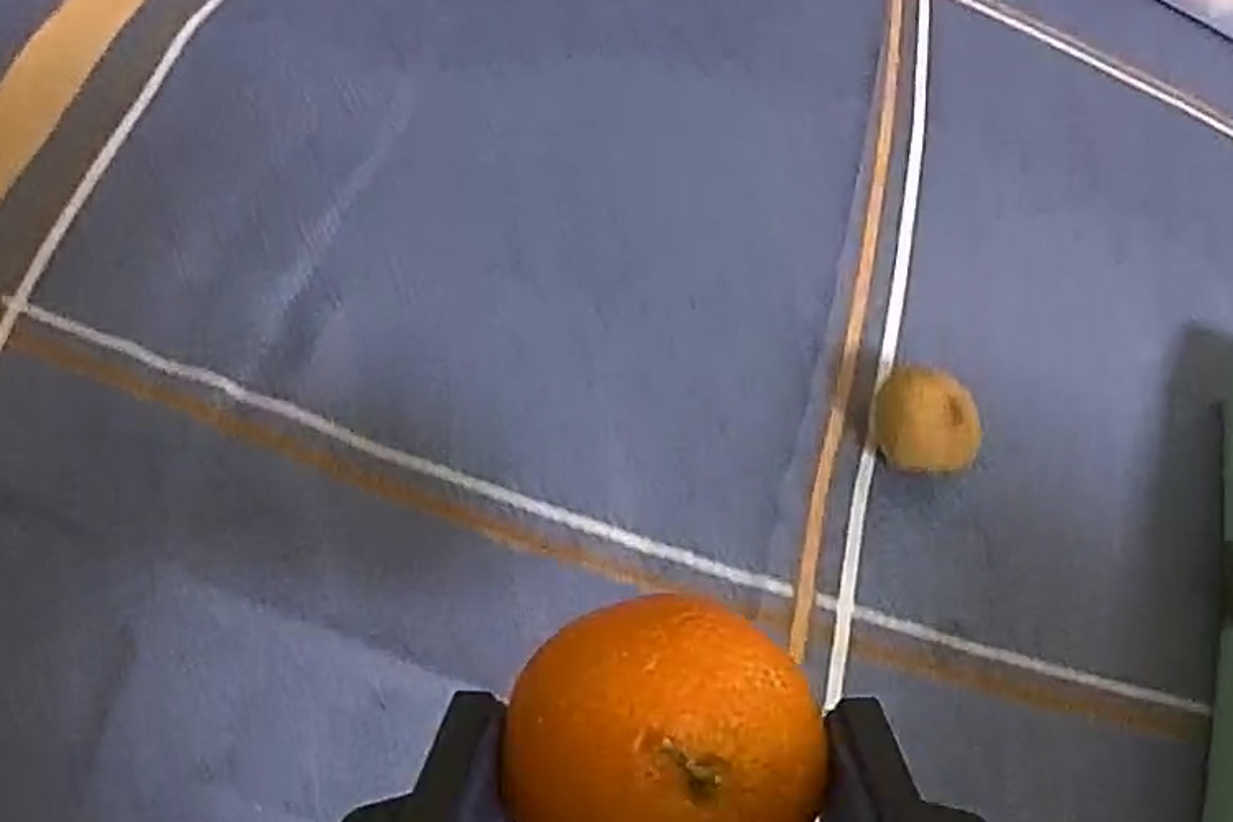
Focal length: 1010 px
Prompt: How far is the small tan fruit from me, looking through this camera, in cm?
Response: Somewhere near 21.4 centimeters.

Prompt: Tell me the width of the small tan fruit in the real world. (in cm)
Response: I'd put it at 2.5 centimeters.

